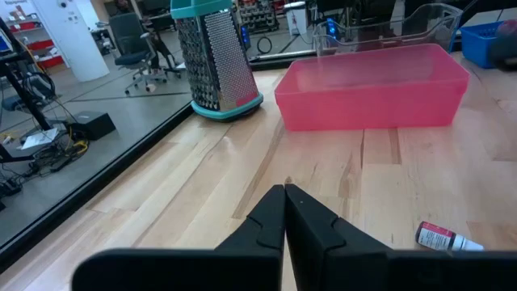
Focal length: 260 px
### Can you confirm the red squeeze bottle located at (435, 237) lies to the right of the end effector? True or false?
True

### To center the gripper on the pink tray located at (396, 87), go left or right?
Right

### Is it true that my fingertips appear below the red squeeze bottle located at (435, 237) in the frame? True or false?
False

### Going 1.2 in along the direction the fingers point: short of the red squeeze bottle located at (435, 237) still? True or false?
True

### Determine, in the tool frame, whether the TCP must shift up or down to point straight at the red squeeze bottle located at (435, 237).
Down

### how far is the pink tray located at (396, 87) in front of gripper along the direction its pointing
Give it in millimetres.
Approx. 243 mm

